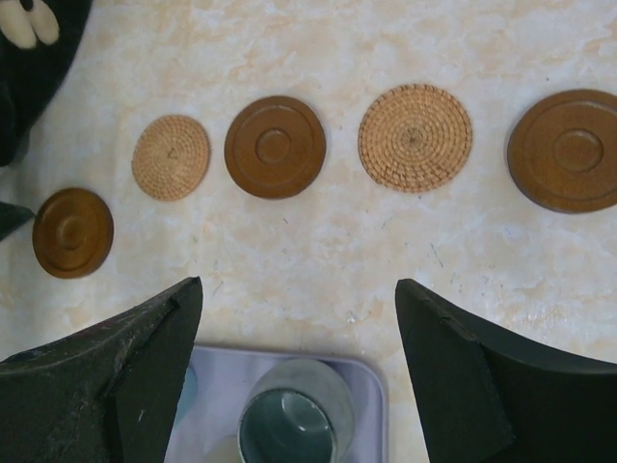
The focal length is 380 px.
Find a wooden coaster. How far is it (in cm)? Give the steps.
Position in the image: (275, 142)
Opposite edges: (275, 96), (275, 198)
Apparent span = 198 − 96 = 102 px
Real span ≈ 10.7 cm
Depth = focal length × real span ÷ apparent span = 380 × 10.7 ÷ 102 = 39.9 cm
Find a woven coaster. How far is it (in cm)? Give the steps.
Position in the image: (415, 137)
Opposite edges: (359, 138), (471, 138)
Apparent span = 471 − 359 = 112 px
Real span ≈ 10.6 cm
Depth = focal length × real span ÷ apparent span = 380 × 10.6 ÷ 112 = 36.0 cm
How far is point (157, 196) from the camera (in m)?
0.426
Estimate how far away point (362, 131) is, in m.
0.376
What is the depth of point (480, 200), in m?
0.349
